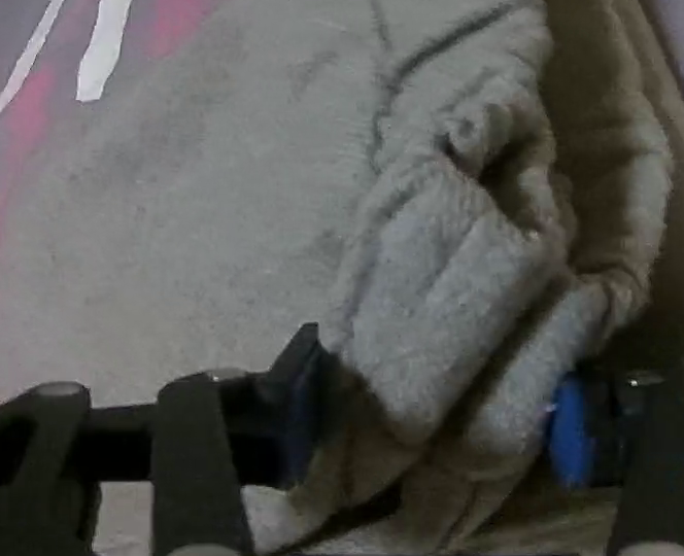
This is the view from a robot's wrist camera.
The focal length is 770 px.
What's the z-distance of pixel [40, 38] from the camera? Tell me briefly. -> Estimated at 74.3 centimetres.
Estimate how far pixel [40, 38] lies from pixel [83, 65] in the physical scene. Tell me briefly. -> 21.0 centimetres
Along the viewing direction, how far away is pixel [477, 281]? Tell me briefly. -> Maybe 12.5 centimetres.
